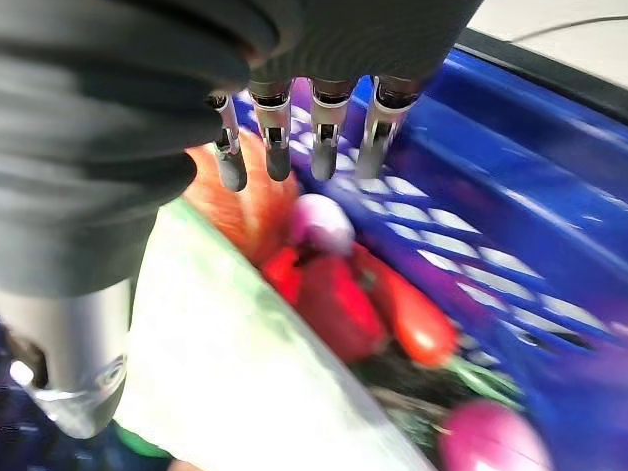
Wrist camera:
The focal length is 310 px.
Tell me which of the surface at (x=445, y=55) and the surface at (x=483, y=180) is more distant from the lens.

the surface at (x=483, y=180)

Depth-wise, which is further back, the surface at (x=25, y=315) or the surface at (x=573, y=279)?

the surface at (x=573, y=279)

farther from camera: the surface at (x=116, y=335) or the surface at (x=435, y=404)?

the surface at (x=435, y=404)

